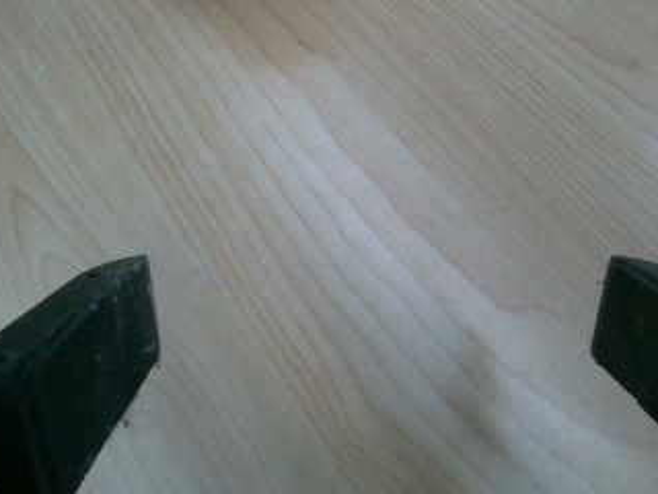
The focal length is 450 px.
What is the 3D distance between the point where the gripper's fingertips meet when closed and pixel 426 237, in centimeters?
5.0

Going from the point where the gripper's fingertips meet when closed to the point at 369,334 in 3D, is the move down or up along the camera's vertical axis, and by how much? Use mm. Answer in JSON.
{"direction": "down", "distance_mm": 22}

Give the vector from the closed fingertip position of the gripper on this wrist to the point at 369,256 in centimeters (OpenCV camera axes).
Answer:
(0.3, -0.3, 4.3)

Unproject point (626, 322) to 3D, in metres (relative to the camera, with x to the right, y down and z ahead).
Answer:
(0.056, 0.014, 0.082)

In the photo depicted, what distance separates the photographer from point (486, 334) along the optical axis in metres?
0.144

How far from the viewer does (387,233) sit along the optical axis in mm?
157

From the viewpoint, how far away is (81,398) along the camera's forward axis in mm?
69

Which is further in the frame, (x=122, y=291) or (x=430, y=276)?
(x=430, y=276)

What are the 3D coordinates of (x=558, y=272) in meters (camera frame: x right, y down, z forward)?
(0.077, 0.009, 0.148)

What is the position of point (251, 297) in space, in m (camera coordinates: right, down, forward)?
(-0.026, 0.017, 0.154)

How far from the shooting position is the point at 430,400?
139 millimetres

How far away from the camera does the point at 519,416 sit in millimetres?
135

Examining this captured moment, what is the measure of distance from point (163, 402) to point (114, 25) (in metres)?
0.162

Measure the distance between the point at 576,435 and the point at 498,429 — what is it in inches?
0.91

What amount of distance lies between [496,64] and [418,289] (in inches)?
3.85

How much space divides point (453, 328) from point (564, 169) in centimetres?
7.2

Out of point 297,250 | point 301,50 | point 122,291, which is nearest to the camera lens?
point 122,291

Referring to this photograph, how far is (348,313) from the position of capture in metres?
0.149

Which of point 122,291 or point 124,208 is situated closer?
point 122,291

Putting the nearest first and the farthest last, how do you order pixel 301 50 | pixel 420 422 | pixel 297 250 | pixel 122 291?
pixel 122 291 < pixel 420 422 < pixel 297 250 < pixel 301 50

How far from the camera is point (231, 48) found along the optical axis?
188 mm

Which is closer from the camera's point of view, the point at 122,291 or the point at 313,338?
the point at 122,291

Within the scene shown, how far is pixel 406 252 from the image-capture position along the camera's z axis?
154mm

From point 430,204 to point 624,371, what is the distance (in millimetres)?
87

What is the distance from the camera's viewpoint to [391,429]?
137mm

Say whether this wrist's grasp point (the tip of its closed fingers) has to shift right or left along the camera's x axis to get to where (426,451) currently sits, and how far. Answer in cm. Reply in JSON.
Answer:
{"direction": "right", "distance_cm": 1.8}

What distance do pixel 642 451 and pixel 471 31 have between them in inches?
6.37
